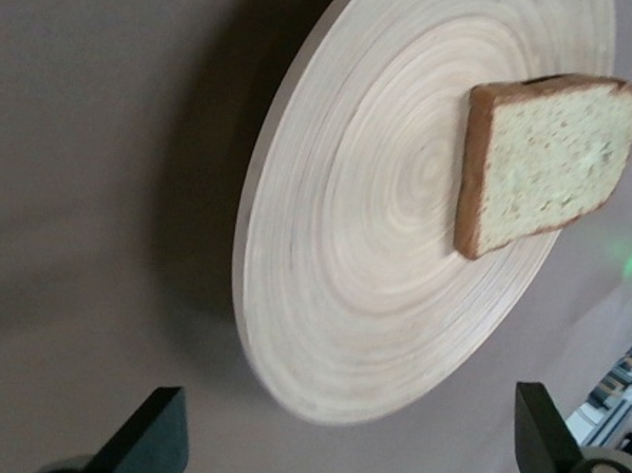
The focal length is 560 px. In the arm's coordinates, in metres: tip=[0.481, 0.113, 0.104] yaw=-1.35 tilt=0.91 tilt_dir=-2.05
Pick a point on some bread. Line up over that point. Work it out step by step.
Bread: pixel (548, 144)
Where the gripper would land: (175, 228)
Offset right in the image ≈ 0.224 m
Offset up in the image ≈ -0.041 m (measured in the arm's xy plane; from this camera angle, the point appears above the landing spot)
Image right, in the arm's axes = (cos(yaw), sin(yaw)) = (cos(-1.35), sin(-1.35)) = (0.219, -0.976)
Image up, in the arm's axes = (-sin(yaw), cos(yaw)) = (0.976, 0.219)
Move = offset right * image right + offset up * image up = 0.224 * (0.219, -0.976) + (-0.041) * (0.976, 0.219) = (0.009, -0.228) m
Goal = tip + move = (0.481, 0.113) + (0.009, -0.228) = (0.490, -0.115) m
Length of the move = sqrt(0.009^2 + (-0.228)^2) = 0.228 m
Already lined up (within 0.02 m)? 0.228 >= 0.02, so no
